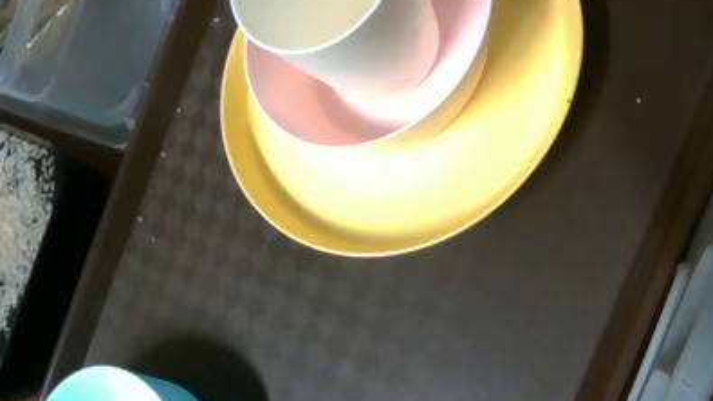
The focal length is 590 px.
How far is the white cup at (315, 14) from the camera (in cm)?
24.0
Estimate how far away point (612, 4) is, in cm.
25.6
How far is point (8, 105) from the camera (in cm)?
45.1
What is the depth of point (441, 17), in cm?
25.4
